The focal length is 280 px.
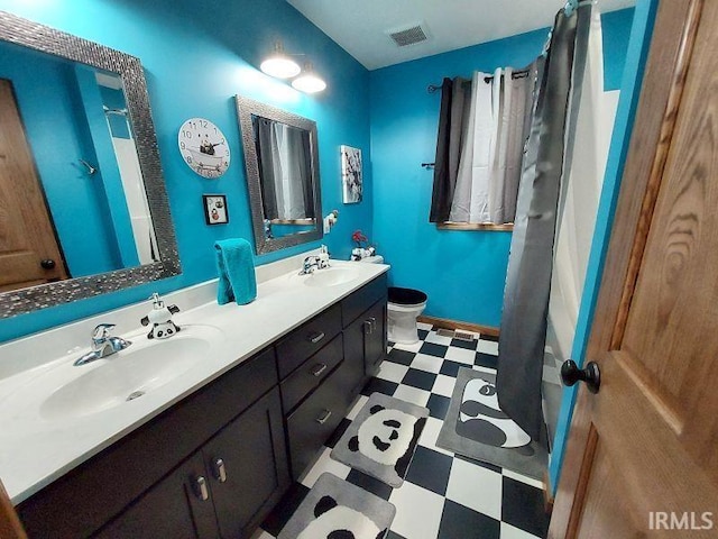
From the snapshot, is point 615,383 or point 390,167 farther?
point 390,167

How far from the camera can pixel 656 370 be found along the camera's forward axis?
435mm

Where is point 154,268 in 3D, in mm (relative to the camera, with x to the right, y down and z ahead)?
(-810, -2, 1095)

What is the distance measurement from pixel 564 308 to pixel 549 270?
0.64 ft

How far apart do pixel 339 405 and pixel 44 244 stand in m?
1.31

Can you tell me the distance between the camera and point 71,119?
0.88 meters

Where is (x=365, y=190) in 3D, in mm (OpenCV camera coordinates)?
(57, -730, 2555)

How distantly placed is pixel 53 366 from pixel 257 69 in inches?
60.0

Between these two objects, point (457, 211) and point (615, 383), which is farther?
point (457, 211)

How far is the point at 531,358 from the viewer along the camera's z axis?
1.32 m

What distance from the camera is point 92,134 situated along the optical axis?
923 millimetres

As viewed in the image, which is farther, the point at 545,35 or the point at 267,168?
the point at 545,35

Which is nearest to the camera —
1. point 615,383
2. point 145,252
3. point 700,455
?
point 700,455

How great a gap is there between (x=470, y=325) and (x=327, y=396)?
5.59 feet

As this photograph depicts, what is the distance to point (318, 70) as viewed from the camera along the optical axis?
5.98ft

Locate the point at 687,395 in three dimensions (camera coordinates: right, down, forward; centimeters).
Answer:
(44, 17, 37)

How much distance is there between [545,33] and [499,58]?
11.5 inches

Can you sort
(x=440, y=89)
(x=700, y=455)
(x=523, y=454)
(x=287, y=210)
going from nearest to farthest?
(x=700, y=455), (x=523, y=454), (x=287, y=210), (x=440, y=89)

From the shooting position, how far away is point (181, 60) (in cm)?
113

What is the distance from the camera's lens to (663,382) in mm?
417

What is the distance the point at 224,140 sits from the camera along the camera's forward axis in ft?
4.32

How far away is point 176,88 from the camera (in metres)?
1.13

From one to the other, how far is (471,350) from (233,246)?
6.40 ft
